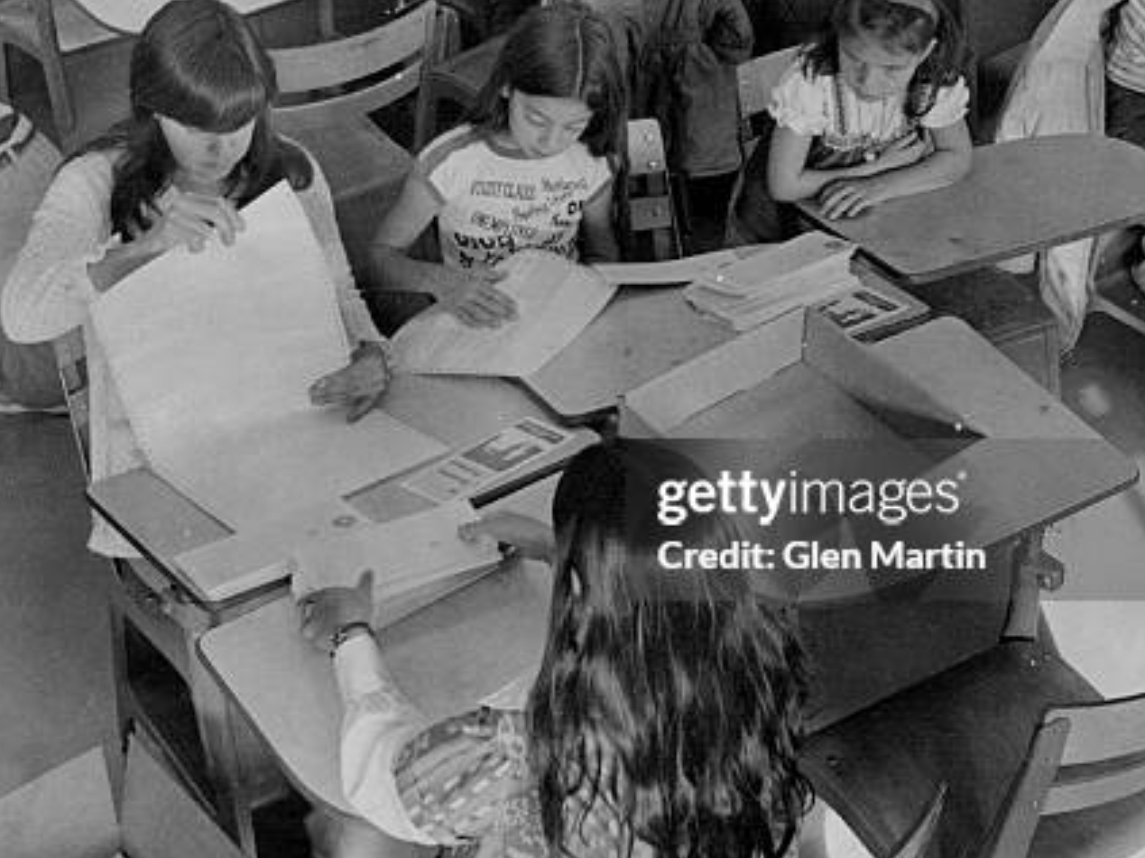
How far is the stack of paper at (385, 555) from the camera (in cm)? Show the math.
Endpoints: (290, 580), (501, 554)
True size ≈ 22.1 cm
Size in pixels = √((501 - 290)² + (580 - 554)²) = 213 px
Focal length ≈ 2090 px
Distance from the camera = focal length × true size / size in pixels = 2090 × 22.1 / 213 = 216.8 cm
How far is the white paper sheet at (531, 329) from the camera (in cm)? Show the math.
Endpoints: (424, 376), (605, 265)
True size ≈ 26.1 cm
Size in pixels = √((605 - 424)² + (376 - 265)²) = 212 px
Distance from the camera = focal length × true size / size in pixels = 2090 × 26.1 / 212 = 257.3 cm
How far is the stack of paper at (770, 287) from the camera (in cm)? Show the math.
Endpoints: (686, 300), (853, 247)
True size ≈ 22.1 cm
Size in pixels = √((853 - 686)² + (300 - 247)²) = 175 px
Distance from the camera = focal length × true size / size in pixels = 2090 × 22.1 / 175 = 263.9 cm
